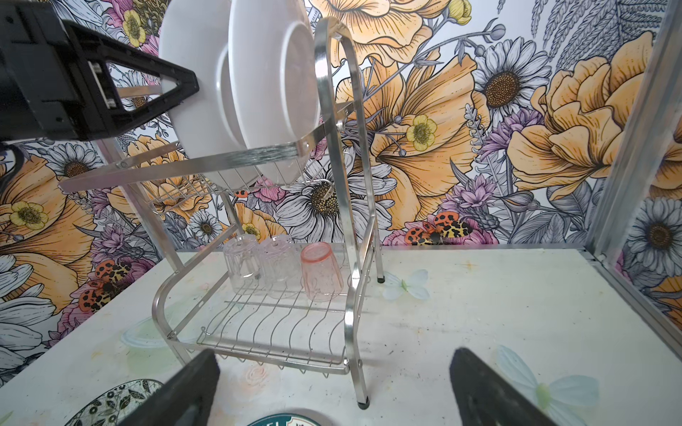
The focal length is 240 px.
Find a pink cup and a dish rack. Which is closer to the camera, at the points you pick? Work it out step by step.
Pink cup: pixel (320, 271), depth ≈ 40.0 cm
Dish rack: pixel (258, 153), depth ≈ 18.1 cm
Depths: 18.1 < 40.0
Closer to the camera: dish rack
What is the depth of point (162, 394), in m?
0.070
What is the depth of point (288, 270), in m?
0.435
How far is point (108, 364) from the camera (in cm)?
47.3
